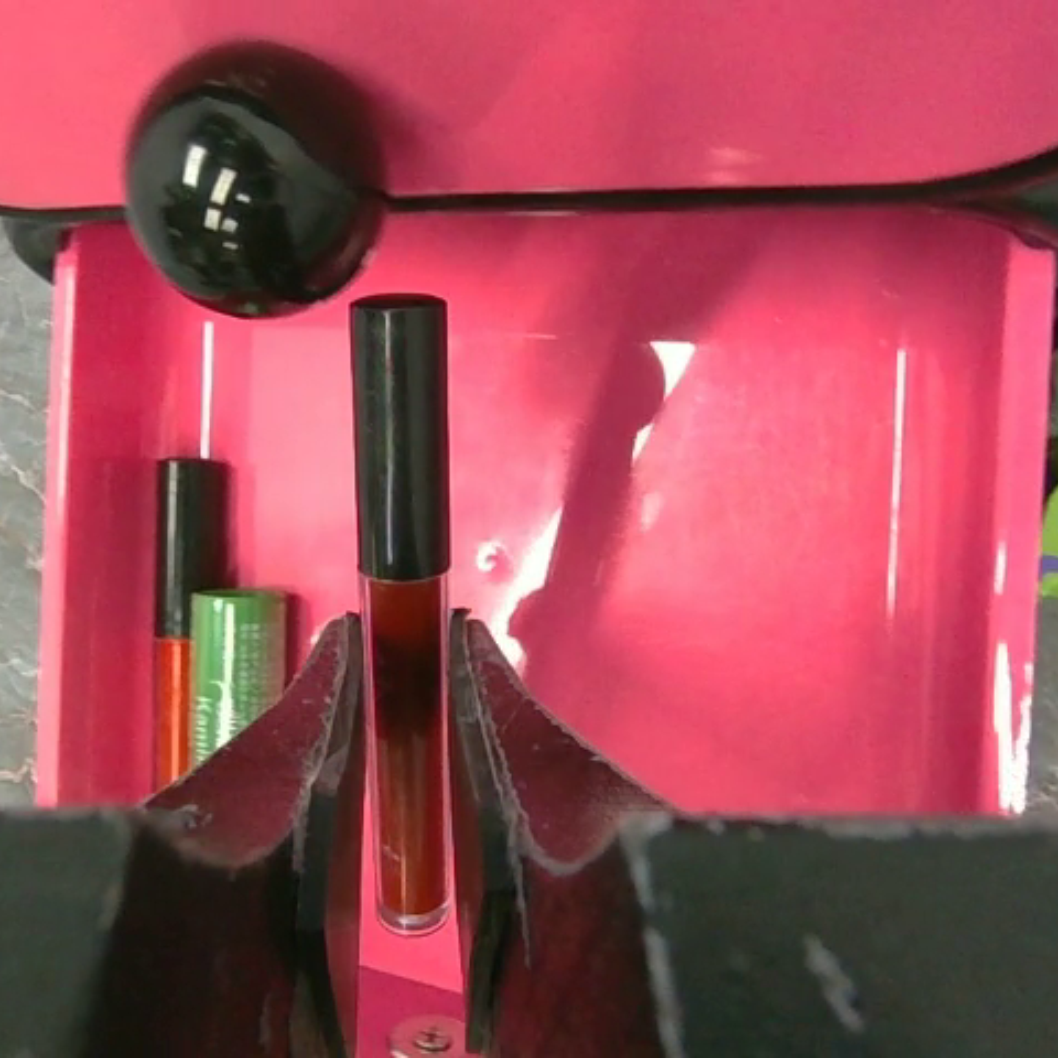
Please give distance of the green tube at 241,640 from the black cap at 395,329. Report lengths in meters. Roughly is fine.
The distance is about 0.09m.
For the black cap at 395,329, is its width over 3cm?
no
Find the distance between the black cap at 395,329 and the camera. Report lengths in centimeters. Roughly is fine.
13cm from the camera.
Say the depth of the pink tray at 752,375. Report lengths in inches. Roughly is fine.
The depth is 6in.
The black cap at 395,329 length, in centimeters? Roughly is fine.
It's about 4cm long.
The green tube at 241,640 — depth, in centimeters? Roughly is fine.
Close to 19cm.
